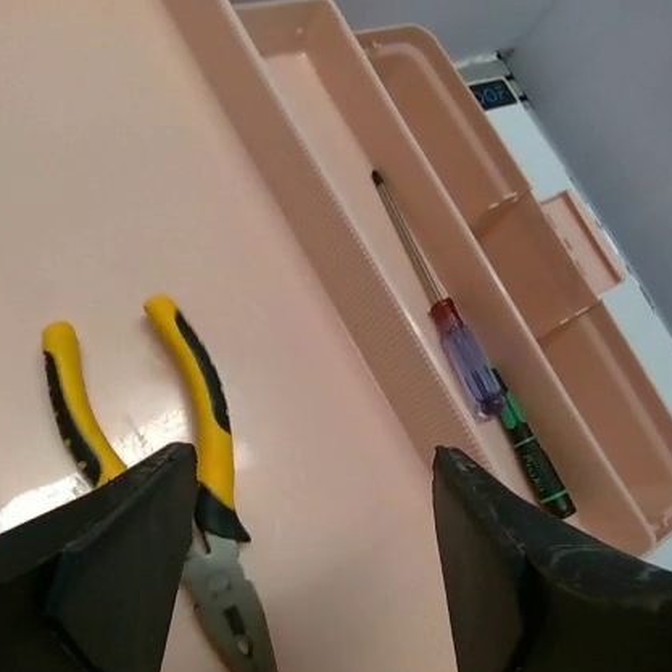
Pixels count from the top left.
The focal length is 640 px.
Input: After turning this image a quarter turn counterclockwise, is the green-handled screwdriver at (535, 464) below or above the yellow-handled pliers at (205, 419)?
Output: Above.
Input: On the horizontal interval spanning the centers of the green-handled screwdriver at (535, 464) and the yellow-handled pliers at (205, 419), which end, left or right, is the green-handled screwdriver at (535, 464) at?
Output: Right.
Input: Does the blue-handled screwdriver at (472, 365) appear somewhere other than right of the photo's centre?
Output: No.
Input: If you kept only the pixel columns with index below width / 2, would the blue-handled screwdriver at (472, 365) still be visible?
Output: No.
